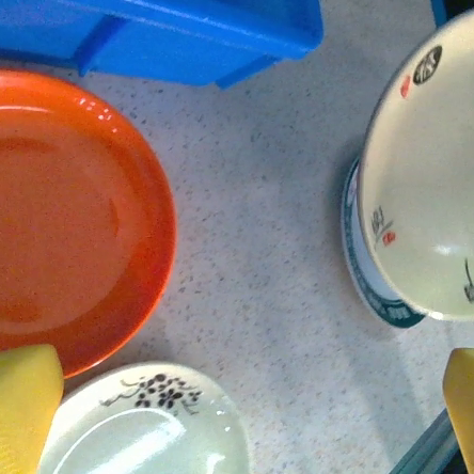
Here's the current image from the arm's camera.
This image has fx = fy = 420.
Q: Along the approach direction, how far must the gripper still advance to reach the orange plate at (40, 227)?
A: Roughly 12 cm.
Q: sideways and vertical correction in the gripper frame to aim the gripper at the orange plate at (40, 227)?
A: 11 cm left / 3 cm down.
